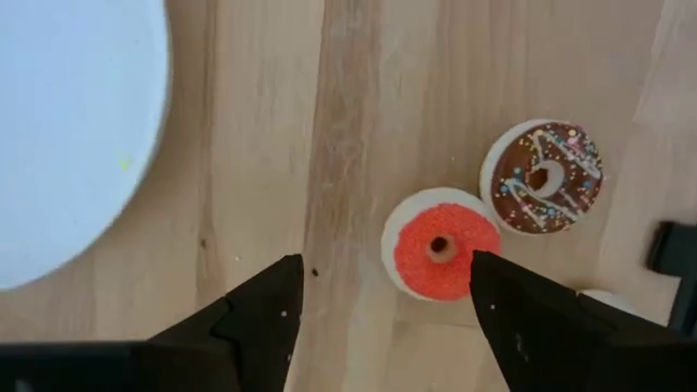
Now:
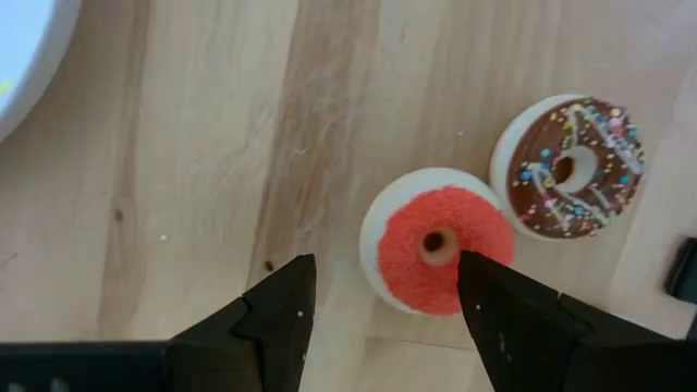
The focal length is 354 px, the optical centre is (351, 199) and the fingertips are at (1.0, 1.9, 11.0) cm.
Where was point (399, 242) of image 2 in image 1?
[409, 248]
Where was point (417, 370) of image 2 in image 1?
[436, 346]
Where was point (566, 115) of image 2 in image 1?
[532, 140]
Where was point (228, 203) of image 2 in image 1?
[280, 227]
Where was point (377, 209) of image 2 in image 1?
[391, 223]
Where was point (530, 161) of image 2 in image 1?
[506, 177]
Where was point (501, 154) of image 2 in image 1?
[486, 172]
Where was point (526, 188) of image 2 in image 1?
[506, 198]
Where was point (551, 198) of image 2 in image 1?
[527, 204]
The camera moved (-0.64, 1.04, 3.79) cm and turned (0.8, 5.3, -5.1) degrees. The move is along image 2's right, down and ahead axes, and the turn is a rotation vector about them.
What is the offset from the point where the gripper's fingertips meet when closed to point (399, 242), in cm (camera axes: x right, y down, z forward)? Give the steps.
Same point in image 1: (409, 248)
Lens distortion: small
With the camera's turn undone = (409, 248) rotated by (-0.8, -5.3, 5.1) degrees = (371, 256)
Shift in x = 371 - 399 = -28 px
Pixels from centre = 371 - 351 = 20 px
Depth = (focal length * move right - pixels from centre * move ahead) / shift = (354 * (-0.64) - 20 * 3.79) / (-28) = (-226.56 - 75.8) / (-28) = -302.36 / (-28) = 10.8 cm
Right of the camera = (x - centre x) * depth / focal length = (399 - 351) * 10.8 / 354 = 1.5 cm
Down from the camera = (y - centre y) * depth / focal length = (242 - 199) * 10.8 / 354 = 1.3 cm
Offset = (right, down, depth) - fingertips = (1.5, 1.3, 10.8) - (1.0, 1.9, 11.0) = (0.5, -0.6, -0.2) cm
Between the fingers? yes
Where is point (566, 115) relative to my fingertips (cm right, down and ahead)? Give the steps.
Same point in image 1: (532, 140)
Lens distortion: small
With the camera's turn undone = (532, 140) rotated by (-0.8, -5.3, 5.1) degrees = (496, 162)
Shift in x = 496 - 566 = -70 px
Pixels from centre = 496 - 351 = 145 px
Depth = (focal length * move right - pixels from centre * move ahead) / shift = (354 * (-0.64) - 145 * 3.79) / (-70) = (-226.56 - 549.55) / (-70) = -776.11 / (-70) = 11.1 cm
Right of the camera = (x - centre x) * depth / focal length = (566 - 351) * 11.1 / 354 = 6.7 cm
Down from the camera = (y - centre y) * depth / focal length = (115 - 199) * 11.1 / 354 = -2.6 cm
Offset = (right, down, depth) - fingertips = (6.7, -2.6, 11.1) - (1.0, 1.9, 11.0) = (5.7, -4.5, 0.1) cm
Between the fingers? no
